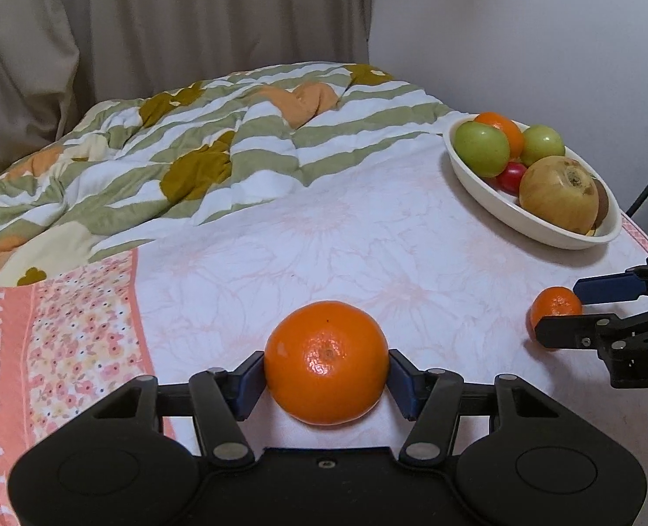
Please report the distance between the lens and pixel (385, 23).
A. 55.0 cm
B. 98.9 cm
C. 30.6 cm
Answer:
B. 98.9 cm
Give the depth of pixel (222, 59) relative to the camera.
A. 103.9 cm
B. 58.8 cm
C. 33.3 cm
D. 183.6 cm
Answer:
A. 103.9 cm
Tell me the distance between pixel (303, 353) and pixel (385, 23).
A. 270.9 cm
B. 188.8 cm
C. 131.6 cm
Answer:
C. 131.6 cm
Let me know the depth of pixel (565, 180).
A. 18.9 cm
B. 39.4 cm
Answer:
A. 18.9 cm
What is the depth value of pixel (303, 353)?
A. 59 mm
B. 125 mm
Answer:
B. 125 mm
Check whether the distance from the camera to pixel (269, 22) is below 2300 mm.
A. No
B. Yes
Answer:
B. Yes
